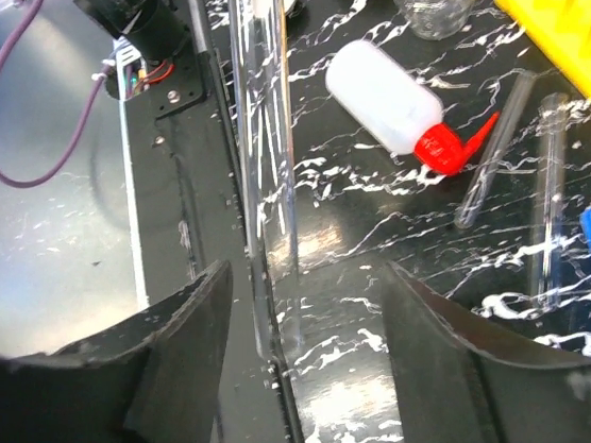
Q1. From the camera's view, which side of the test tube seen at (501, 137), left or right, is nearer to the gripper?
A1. left

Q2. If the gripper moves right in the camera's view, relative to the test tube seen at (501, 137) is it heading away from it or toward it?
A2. toward it

